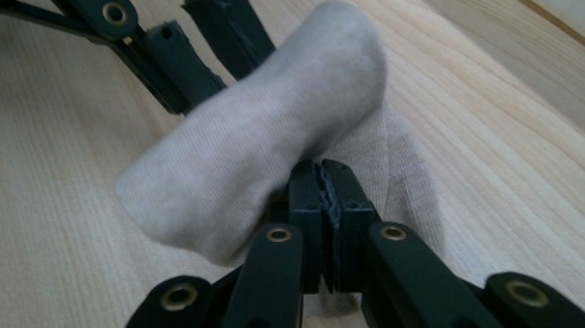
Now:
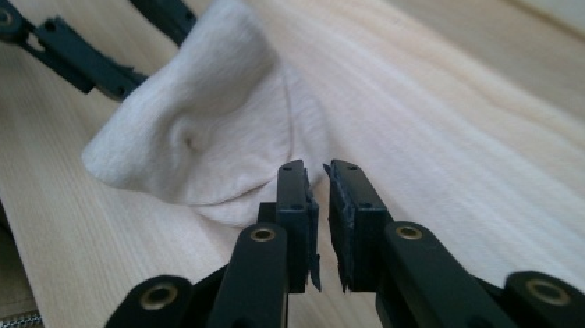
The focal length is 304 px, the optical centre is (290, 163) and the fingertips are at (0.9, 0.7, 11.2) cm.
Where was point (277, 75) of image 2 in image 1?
[382, 121]
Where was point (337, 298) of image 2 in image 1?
out of view
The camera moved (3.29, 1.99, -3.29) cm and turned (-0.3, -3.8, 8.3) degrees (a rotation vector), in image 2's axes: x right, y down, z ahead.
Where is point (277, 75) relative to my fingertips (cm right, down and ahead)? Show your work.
In image 1: (382, 121)
Lens distortion: small
Corrected for the turn = (382, 121) rotated by (0.3, 3.8, -8.3) degrees = (397, 104)
Parallax in x = 397 − 277 = 120 px
Pixels from centre = 397 − 290 = 107 px
Depth = (focal length × move right − pixels from centre × move ahead) / parallax = (304 × 3.29 − 107 × (-3.29)) / 120 = (1000.16 − (-352.03)) / 120 = 1352.19 / 120 = 11.3 cm
Right of the camera = (x − centre x) × depth / focal length = (277 − 290) × 11.3 / 304 = -0.5 cm
Down from the camera = (y − centre y) × depth / focal length = (75 − 163) × 11.3 / 304 = -3.3 cm
From the fingertips = (right, down, depth) − fingertips = (-0.5, -3.3, 11.3) − (0.9, 0.7, 11.2) = (-1.4, -4.0, 0.1) cm
Is that point where the fingertips would close? no
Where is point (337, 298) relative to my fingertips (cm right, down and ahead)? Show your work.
In image 1: out of view, so can't triangulate
Estimated depth ≈ 12.3 cm
Right of the camera = (x − centre x) × depth / focal length = (337 − 290) × 12.3 / 304 = 1.9 cm
Down from the camera = (y − centre y) × depth / focal length = (298 − 163) × 12.3 / 304 = 5.5 cm
From the fingertips = (right, down, depth) − fingertips = (1.9, 5.5, 12.3) − (0.9, 0.7, 11.2) = (1.0, 4.8, 1.1) cm
Is that point where the fingertips would close? no
